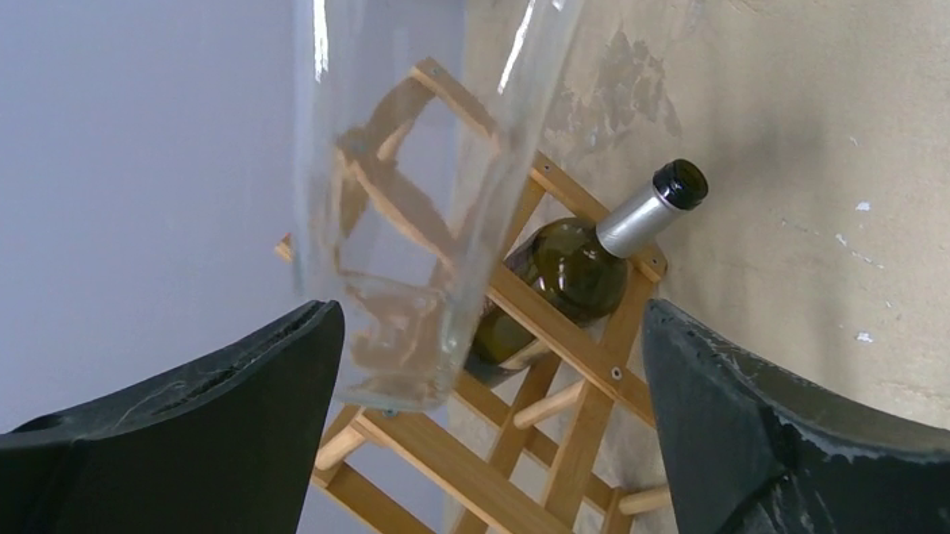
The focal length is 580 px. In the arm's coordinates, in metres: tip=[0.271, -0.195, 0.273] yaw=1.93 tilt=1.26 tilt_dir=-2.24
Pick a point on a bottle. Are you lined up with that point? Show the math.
Bottle: pixel (569, 261)
Going straight down, the gripper lands at: (939, 304)
Offset right in the image ≈ -0.167 m
Offset up in the image ≈ 0.024 m
Image right, in the arm's axes = (cos(yaw), sin(yaw)) = (cos(1.93), sin(1.93)) = (-0.352, 0.936)
Image up, in the arm's axes = (-sin(yaw), cos(yaw)) = (-0.936, -0.352)
Move = offset right × image right + offset up × image up = -0.167 × (-0.352, 0.936) + 0.024 × (-0.936, -0.352) = (0.036, -0.165) m
New position = tip + move = (0.271, -0.195) + (0.036, -0.165) = (0.307, -0.360) m
Distance to move = √(0.036² + (-0.165)²) = 0.169 m
Lined up (within 0.02 m)? 0.169 ≥ 0.02, so no
